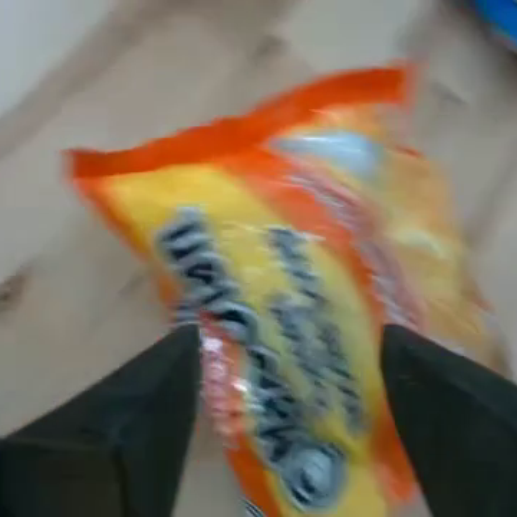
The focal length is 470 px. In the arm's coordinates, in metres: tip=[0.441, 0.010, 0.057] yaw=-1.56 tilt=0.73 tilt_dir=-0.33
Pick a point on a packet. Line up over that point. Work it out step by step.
Packet: pixel (287, 316)
Where the gripper would land: (284, 347)
Gap right in the picture: about 0.001 m
Gap up in the picture: about 0.007 m
Picture right, in the arm's axes = (cos(yaw), sin(yaw)) = (cos(-1.56), sin(-1.56)) = (0.011, -1.000)
Picture up, in the arm's axes = (-sin(yaw), cos(yaw)) = (1.000, 0.011)
Move = gap right * picture right + gap up * picture up = 0.001 * (0.011, -1.000) + 0.007 * (1.000, 0.011) = (0.007, -0.001) m
New position = tip + move = (0.441, 0.010) + (0.007, -0.001) = (0.448, 0.009) m
Distance to move = sqrt(0.007^2 + (-0.001)^2) = 0.007 m
Lined up before the move (within 0.02 m)? 0.007 < 0.02, so yes
